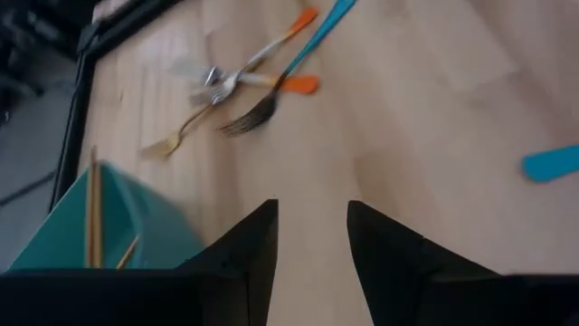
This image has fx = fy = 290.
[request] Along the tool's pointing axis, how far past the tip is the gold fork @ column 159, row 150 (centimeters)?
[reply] about 24.2 centimeters
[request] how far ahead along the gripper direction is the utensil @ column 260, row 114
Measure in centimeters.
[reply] about 20.7 centimeters
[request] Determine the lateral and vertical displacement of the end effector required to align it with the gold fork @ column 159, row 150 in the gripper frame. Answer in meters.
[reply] left by 0.171 meters, down by 0.048 meters
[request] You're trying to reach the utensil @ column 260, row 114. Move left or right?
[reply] left
